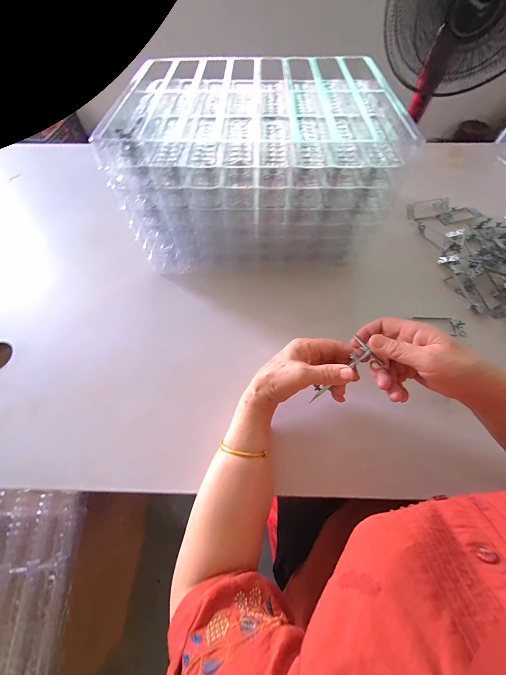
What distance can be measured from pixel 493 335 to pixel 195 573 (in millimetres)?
601

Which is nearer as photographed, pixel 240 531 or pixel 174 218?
pixel 240 531

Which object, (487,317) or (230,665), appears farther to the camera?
(487,317)

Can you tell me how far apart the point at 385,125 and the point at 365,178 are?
0.098 metres

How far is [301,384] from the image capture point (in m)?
0.300

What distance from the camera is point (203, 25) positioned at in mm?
1583

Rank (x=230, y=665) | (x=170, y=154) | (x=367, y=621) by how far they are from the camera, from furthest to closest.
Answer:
(x=170, y=154)
(x=230, y=665)
(x=367, y=621)

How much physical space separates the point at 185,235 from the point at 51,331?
1.001 ft

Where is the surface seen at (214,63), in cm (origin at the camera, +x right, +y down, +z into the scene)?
(-7.0, -50.4, 45.7)

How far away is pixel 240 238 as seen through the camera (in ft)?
1.501

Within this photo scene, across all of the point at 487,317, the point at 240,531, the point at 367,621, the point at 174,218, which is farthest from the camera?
the point at 487,317

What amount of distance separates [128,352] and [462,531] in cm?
54.0

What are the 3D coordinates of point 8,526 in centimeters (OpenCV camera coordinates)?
(-48.6, 37.6, 49.3)

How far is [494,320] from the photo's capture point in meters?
0.461

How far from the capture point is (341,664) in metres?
0.146

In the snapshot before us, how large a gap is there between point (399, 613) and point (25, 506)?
0.711 m

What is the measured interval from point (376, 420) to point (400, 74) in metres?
1.151

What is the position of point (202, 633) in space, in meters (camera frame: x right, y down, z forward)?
(-0.043, 0.248, 0.207)

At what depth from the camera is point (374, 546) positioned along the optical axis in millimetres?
207

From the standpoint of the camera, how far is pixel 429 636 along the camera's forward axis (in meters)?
0.152

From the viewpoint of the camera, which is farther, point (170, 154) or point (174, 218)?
point (174, 218)

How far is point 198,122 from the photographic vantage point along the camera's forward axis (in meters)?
0.408

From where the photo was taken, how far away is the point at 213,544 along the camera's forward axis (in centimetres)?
26.7
